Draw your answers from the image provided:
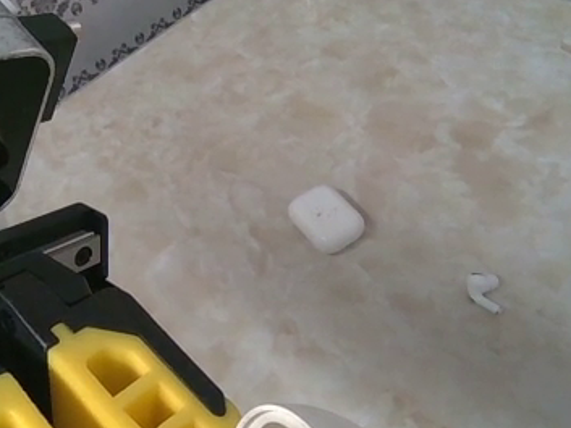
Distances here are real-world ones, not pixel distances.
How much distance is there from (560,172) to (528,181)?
2.8 cm

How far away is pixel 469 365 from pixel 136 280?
0.263 m

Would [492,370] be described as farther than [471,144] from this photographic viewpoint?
No

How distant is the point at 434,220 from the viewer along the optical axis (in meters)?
0.517

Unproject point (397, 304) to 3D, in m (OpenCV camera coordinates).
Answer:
(0.081, 0.067, 0.475)

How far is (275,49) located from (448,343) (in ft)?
1.197

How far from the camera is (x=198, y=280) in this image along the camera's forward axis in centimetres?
50.8

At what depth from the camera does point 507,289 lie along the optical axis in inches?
18.62

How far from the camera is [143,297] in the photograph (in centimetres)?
50.4

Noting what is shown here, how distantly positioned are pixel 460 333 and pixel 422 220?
0.333 feet

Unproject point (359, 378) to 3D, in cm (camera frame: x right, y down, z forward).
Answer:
(5.1, 11.5, 44.4)

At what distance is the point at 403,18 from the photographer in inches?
26.65

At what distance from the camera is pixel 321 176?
0.560 meters

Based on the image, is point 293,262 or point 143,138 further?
point 143,138

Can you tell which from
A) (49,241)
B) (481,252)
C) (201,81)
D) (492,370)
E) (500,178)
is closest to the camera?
(49,241)

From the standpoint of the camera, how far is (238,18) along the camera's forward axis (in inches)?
28.19

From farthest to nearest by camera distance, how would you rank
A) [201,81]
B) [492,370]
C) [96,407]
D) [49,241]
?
[201,81] → [492,370] → [49,241] → [96,407]

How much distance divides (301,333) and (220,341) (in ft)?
0.200

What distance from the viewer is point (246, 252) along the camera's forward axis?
1.704 feet

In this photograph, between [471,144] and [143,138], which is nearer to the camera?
[471,144]

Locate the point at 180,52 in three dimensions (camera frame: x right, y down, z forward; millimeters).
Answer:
(-115, -176, 693)

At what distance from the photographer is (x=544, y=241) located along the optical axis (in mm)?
494

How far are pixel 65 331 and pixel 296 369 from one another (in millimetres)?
339
